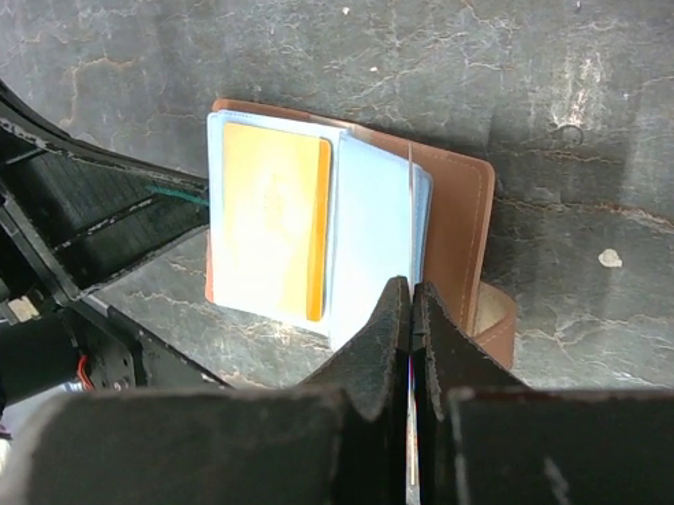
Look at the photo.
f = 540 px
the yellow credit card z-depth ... 23 cm.
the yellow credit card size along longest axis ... 8 cm.
